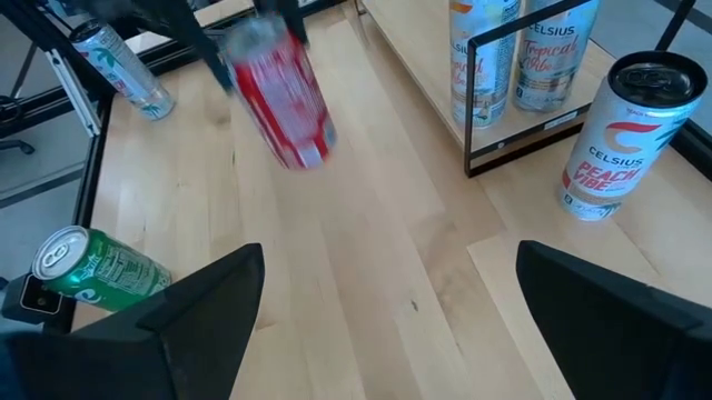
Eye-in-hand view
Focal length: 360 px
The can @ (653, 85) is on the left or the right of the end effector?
right
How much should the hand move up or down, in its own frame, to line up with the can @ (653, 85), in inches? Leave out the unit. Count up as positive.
1.7
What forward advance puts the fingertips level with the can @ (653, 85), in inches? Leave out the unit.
6.1
